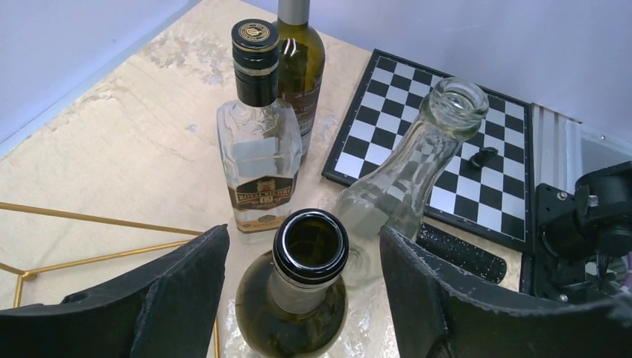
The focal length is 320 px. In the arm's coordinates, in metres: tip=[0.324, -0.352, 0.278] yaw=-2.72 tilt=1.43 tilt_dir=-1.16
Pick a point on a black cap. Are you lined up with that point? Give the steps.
Black cap: at (256, 33)
Spot straight below the gripper: (303, 234)
Error right in the picture: about -0.034 m
Error up in the picture: about 0.117 m
Picture right, in the arm's axes = (cos(yaw), sin(yaw)) = (cos(-2.72), sin(-2.72)) = (-0.912, -0.409)
Picture up, in the arm's axes = (-sin(yaw), cos(yaw)) = (0.409, -0.912)
Move = error right * picture right + error up * picture up = -0.034 * (-0.912, -0.409) + 0.117 * (0.409, -0.912) = (0.079, -0.093) m
Goal = tip + move = (0.324, -0.352) + (0.079, -0.093) = (0.403, -0.445) m
Distance to move = sqrt(0.079^2 + (-0.093)^2) = 0.122 m
Lined up (within 0.02 m)? 0.122 >= 0.02, so no
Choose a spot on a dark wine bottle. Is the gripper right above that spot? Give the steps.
Dark wine bottle: at (291, 301)
Spot straight below the gripper: (303, 234)
Error right in the picture: about -0.005 m
Error up in the picture: about -0.025 m
Picture right, in the arm's axes = (cos(yaw), sin(yaw)) = (cos(-2.72), sin(-2.72)) = (-0.912, -0.409)
Picture up, in the arm's axes = (-sin(yaw), cos(yaw)) = (0.409, -0.912)
Move = error right * picture right + error up * picture up = -0.005 * (-0.912, -0.409) + (-0.025) * (0.409, -0.912) = (-0.006, 0.025) m
Goal = tip + move = (0.324, -0.352) + (-0.006, 0.025) = (0.318, -0.327) m
Distance to move = sqrt((-0.006)^2 + 0.025^2) = 0.026 m
Lined up (within 0.02 m)? 0.026 >= 0.02, so no
